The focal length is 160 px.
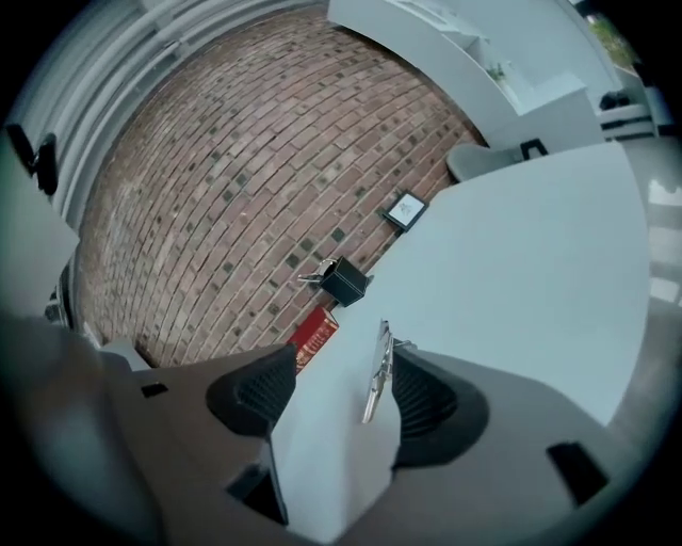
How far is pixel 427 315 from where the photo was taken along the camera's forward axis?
228 mm

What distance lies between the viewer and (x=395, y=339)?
0.777 feet

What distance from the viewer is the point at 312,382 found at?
1.078 ft

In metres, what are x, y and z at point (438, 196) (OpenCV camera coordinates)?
(0.361, -0.277, 0.523)

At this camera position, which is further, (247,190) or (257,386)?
(247,190)

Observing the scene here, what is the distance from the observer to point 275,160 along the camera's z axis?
0.488 meters

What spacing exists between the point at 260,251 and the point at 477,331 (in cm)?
60.3

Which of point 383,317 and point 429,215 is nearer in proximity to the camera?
point 383,317

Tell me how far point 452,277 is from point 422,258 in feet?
0.389

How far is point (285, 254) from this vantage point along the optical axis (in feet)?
1.784

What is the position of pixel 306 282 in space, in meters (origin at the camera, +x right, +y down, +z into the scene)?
(-0.129, 0.041, 0.569)

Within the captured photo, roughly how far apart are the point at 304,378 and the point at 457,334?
37.4cm

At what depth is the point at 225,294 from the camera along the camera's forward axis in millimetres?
532

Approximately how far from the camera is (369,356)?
10.33 inches

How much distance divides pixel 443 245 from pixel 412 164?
17.80 inches

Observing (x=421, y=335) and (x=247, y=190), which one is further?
(x=247, y=190)

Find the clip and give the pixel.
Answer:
(377, 374)

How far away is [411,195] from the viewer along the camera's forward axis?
1.806ft
